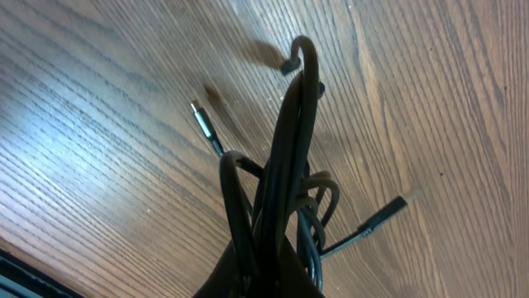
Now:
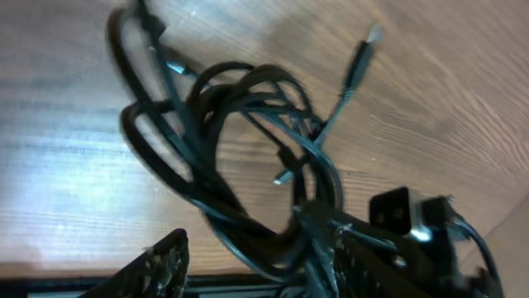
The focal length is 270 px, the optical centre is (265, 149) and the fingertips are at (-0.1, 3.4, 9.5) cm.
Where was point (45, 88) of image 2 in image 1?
[135, 81]
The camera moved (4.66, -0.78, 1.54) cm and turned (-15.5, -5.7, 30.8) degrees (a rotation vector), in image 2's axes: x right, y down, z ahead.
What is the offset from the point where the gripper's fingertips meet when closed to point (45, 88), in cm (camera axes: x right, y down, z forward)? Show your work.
In image 1: (135, 81)
Lens distortion: small
Corrected for the turn = (135, 81) rotated by (15.5, 5.7, -30.8) degrees = (122, 80)
Parallax in x = 122 − 45 = 77 px
Pixels from centre = 122 − 265 = -143 px
Depth = (focal length × move right − pixels from centre × move ahead) ÷ parallax = (270 × 4.66 − (-143) × 1.54) ÷ 77 = (1258.2 − (-220.22)) ÷ 77 = 1478.42 ÷ 77 = 19.2 cm
Right of the camera ≈ -15.9 cm
Down from the camera ≈ -4.4 cm
From the fingertips = (right, down, depth) − fingertips = (-15.9, -4.4, 19.2) − (-0.1, 3.4, 9.5) = (-15.8, -7.8, 9.7) cm
Would the fingertips close on that exact spot? no
